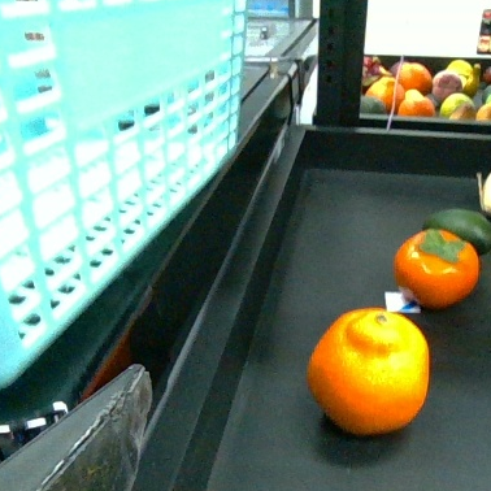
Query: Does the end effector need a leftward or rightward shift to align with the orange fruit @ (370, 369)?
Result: Right.
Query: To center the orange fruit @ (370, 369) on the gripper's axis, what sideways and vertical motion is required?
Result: 37 mm to the right, then 183 mm down.
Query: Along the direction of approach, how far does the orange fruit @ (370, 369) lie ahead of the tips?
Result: 224 mm.
